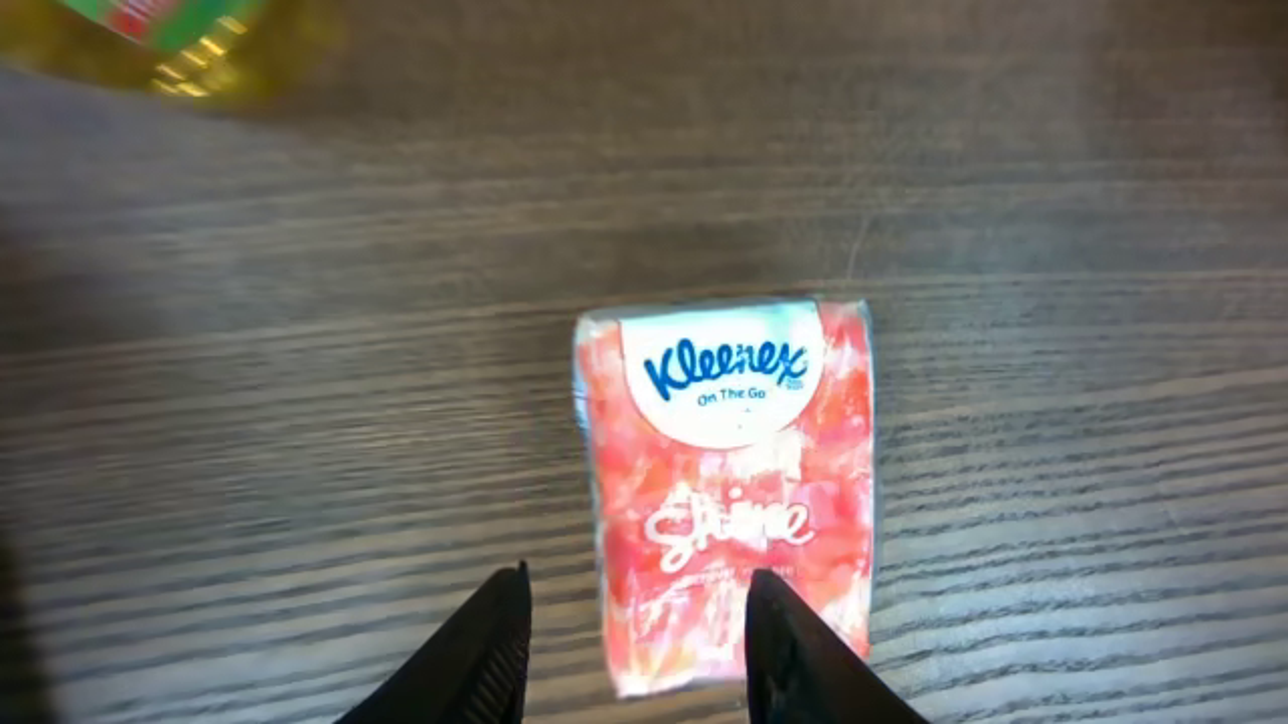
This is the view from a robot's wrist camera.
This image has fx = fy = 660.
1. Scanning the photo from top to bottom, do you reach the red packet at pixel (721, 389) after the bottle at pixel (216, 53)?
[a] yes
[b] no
a
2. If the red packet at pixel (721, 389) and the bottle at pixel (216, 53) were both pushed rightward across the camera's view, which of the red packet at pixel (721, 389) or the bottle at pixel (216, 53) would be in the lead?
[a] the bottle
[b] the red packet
b
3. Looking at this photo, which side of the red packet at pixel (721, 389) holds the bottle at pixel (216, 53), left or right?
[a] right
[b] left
b
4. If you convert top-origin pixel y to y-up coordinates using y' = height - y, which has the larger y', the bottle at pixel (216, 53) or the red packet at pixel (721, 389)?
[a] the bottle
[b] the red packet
a
